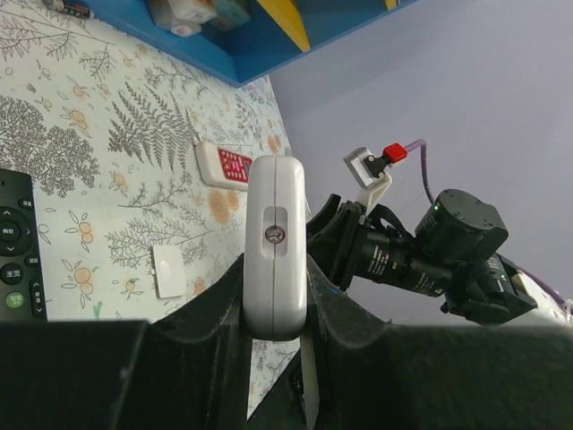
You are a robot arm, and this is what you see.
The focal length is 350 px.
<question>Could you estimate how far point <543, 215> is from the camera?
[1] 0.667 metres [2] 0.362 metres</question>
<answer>[1] 0.667 metres</answer>
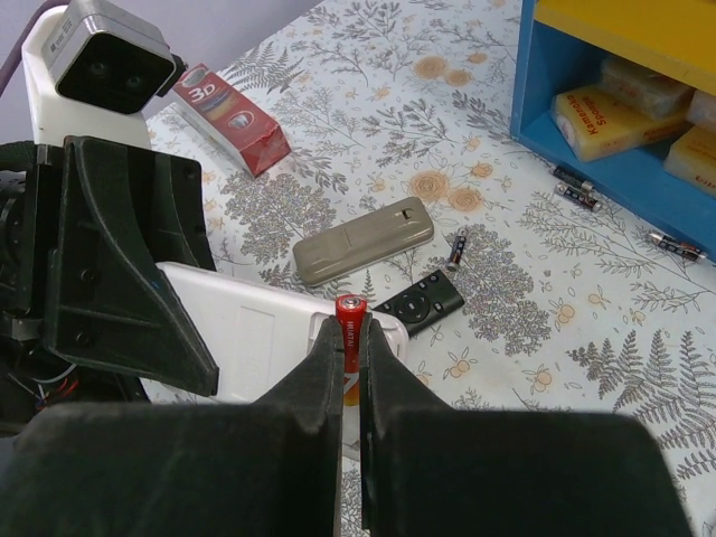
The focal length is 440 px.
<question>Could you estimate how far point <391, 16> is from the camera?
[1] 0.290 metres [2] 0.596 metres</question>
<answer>[2] 0.596 metres</answer>
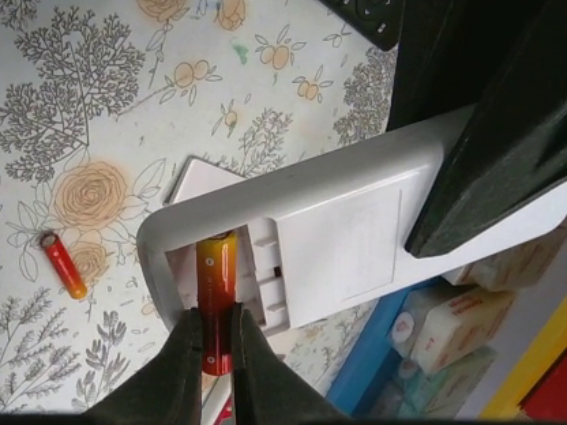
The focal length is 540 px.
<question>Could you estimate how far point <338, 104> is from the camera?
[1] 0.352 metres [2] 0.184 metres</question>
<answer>[1] 0.352 metres</answer>
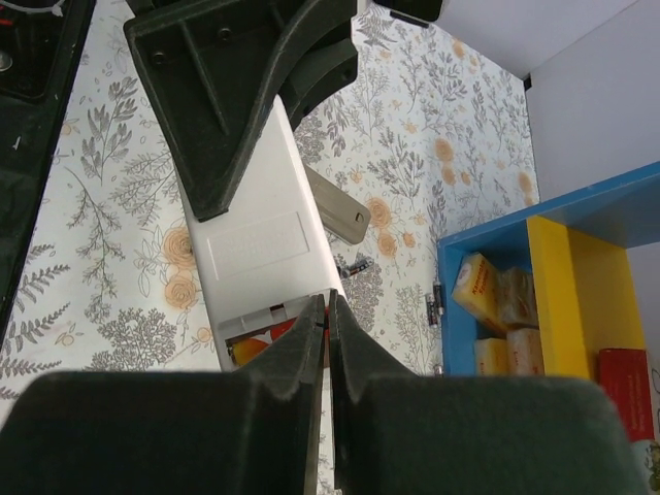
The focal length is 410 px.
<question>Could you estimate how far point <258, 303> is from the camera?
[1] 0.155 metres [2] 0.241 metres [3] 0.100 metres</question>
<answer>[1] 0.155 metres</answer>
